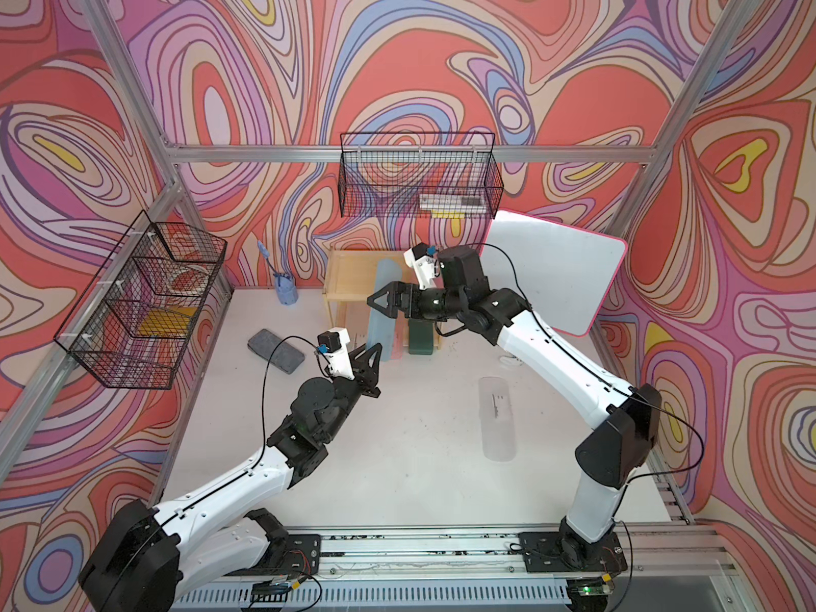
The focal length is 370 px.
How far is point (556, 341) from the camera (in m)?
0.528
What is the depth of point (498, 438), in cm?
91.0
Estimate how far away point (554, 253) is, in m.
0.959
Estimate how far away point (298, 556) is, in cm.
73.9
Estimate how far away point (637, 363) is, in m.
1.015
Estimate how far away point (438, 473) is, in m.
0.858
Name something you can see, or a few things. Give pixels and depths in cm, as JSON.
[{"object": "blue giraffe pen holder", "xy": [287, 292], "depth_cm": 114.7}]
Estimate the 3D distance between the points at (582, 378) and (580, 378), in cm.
0.3
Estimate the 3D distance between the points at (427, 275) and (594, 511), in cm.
47.8
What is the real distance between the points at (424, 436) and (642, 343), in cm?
63.1
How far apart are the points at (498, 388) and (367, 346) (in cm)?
43.8
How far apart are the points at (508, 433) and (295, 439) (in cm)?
55.1
